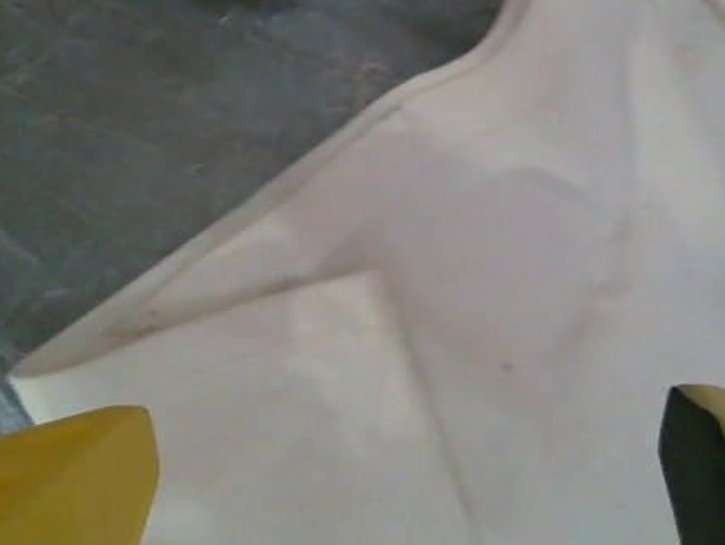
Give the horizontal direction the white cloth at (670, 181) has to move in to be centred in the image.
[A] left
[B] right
[A] left

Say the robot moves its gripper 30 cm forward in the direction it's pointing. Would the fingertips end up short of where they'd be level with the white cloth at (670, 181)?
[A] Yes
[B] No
[B] No

